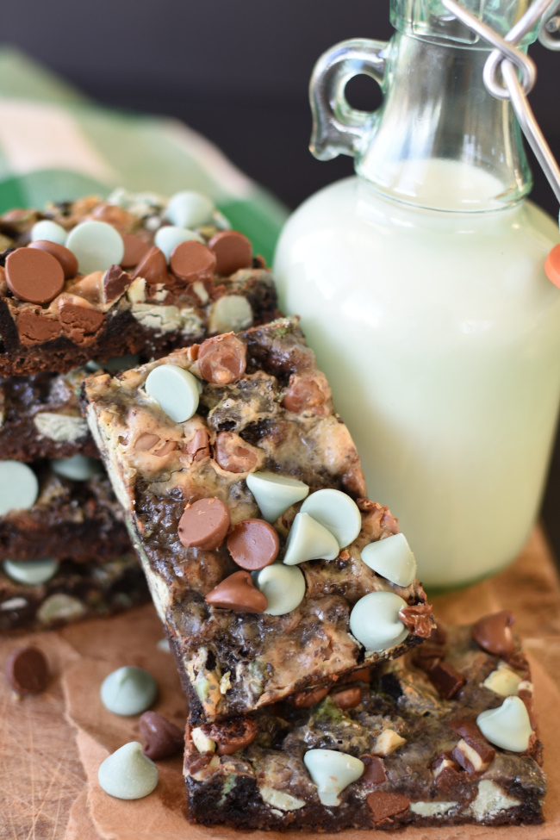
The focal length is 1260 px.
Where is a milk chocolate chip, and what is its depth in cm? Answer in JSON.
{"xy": [238, 594], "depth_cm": 23.0}
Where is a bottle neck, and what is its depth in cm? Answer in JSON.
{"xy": [443, 132], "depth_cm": 25.6}
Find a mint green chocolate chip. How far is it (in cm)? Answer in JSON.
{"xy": [378, 621], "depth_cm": 23.5}
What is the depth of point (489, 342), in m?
0.254
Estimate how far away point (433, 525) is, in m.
0.276
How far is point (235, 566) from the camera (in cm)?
24.0
